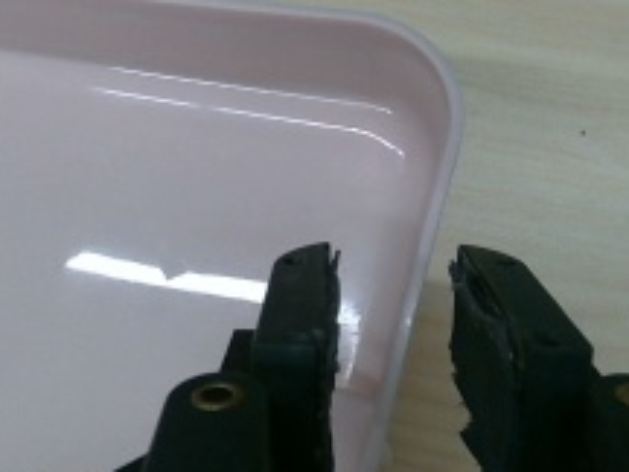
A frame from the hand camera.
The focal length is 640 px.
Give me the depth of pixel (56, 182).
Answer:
19.3cm, roughly.
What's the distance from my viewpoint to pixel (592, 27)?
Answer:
That's 22.1cm.
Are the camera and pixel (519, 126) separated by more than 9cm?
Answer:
yes
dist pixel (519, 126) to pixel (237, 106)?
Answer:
approx 9.9cm
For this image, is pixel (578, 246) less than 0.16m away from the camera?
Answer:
no
